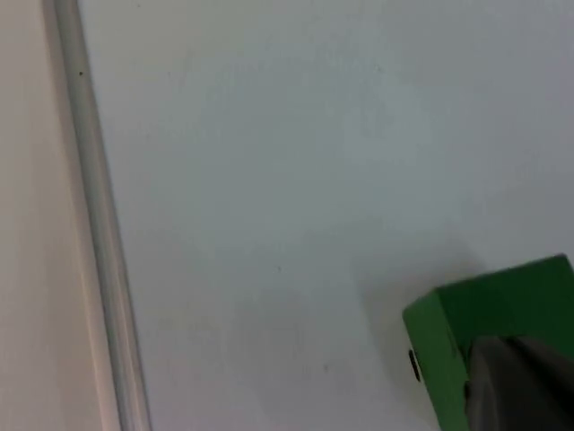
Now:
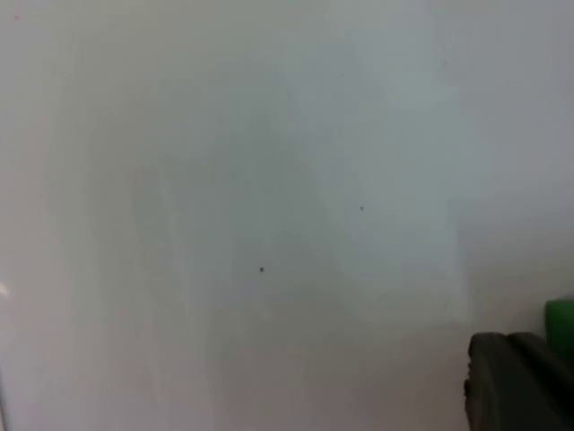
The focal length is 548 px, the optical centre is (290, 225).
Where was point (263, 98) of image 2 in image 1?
[288, 192]
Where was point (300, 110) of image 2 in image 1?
[309, 199]
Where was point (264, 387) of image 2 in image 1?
[287, 348]
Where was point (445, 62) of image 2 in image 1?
[387, 176]
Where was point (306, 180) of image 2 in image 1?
[311, 236]
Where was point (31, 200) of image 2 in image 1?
[161, 243]
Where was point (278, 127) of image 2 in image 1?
[296, 208]
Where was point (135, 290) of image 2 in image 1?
[217, 293]
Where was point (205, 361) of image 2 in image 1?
[255, 332]
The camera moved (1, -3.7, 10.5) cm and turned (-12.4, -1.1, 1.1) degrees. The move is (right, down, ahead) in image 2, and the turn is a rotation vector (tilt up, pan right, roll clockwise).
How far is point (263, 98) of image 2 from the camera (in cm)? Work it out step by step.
Match in image 1: (288, 192)
Lens distortion: small
Without the rotation = (288, 192) rotated by (12.4, 1.1, -1.1) degrees = (297, 69)
Disparity in x = 297 − 263 = 34 px
Pixels from centre = 297 − 290 = 7 px
Depth = (focal length × move right − pixels from centre × move ahead) / disparity = (548 × 1 − 7 × 10.5) / 34 = (548 − 73.5) / 34 = 474.5 / 34 = 14.0 cm
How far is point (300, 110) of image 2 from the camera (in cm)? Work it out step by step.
Match in image 1: (309, 199)
Lens distortion: small
Without the rotation = (309, 199) rotated by (12.4, 1.1, -1.1) degrees = (319, 76)
Disparity in y = 76 − 110 = -34 px
Pixels from centre = 76 − 225 = -149 px
Depth = (focal length × move down − pixels from centre × move ahead) / disparity = (548 × (-3.7) − (-149) × 10.5) / (-34) = (-2027.6 − (-1564.5)) / (-34) = -463.1 / (-34) = 13.6 cm
